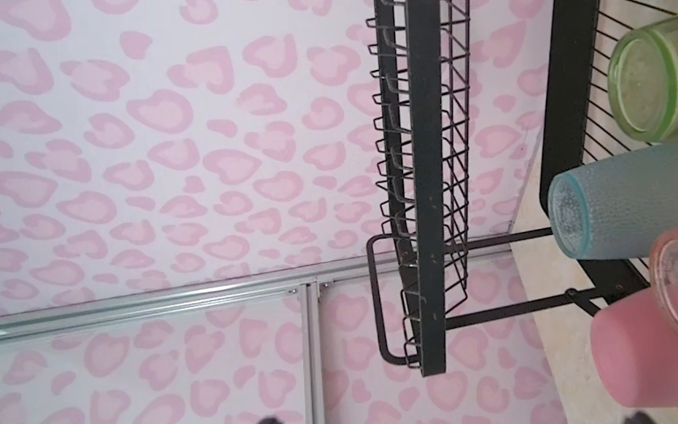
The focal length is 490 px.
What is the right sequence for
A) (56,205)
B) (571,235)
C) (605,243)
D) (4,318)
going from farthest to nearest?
(4,318)
(56,205)
(571,235)
(605,243)

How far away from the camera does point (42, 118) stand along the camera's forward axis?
66.5cm

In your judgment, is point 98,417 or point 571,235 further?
point 98,417

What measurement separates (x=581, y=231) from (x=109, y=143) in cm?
60.7

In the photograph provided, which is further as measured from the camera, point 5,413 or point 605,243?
point 5,413

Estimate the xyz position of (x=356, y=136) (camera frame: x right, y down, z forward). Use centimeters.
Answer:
(3.1, -10.3, 71.5)

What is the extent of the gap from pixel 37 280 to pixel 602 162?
35.70 inches

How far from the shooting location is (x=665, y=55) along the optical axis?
0.739ft

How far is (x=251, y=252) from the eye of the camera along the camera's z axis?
92.5 centimetres

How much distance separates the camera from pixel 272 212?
2.758 ft

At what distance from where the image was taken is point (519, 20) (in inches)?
22.03

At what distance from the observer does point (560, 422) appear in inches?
31.96

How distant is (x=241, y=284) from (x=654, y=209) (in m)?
0.790

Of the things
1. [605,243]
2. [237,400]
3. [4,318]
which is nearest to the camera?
[605,243]

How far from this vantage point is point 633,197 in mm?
290

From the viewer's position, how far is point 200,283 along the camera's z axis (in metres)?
0.985

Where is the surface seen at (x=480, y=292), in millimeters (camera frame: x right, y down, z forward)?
(283, 147, 943)

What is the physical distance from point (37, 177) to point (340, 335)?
509mm

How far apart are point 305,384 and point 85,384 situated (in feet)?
1.187

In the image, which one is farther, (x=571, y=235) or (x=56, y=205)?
(x=56, y=205)

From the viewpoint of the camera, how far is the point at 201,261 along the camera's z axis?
3.058 ft

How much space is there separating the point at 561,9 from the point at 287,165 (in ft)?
1.462

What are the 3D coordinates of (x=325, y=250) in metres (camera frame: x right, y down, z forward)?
(-0.015, 0.064, 0.949)
